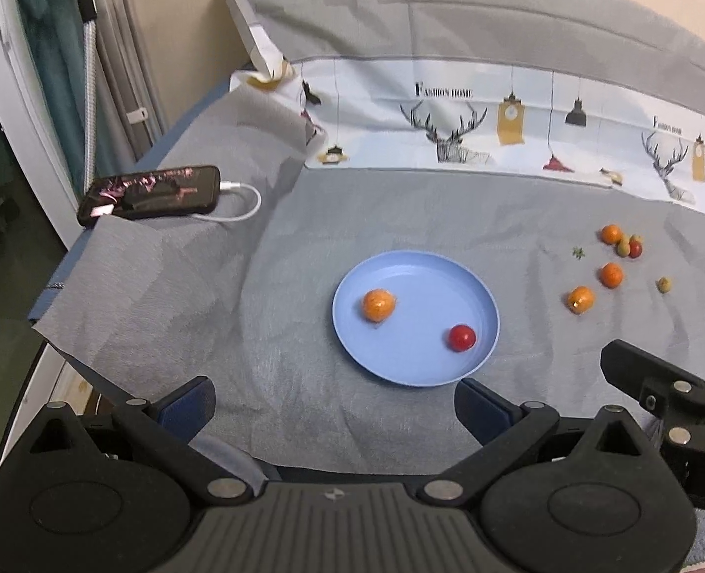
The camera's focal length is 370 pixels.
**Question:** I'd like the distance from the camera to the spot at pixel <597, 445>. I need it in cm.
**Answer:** 6.9cm

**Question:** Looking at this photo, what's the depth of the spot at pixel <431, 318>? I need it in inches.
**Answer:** 17.7in

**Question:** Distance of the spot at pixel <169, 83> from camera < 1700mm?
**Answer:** yes

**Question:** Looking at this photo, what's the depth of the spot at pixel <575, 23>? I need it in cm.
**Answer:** 54.3cm

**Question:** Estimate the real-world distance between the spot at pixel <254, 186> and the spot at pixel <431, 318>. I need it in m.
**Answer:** 0.278m

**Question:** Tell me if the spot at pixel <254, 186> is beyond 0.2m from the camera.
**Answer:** yes

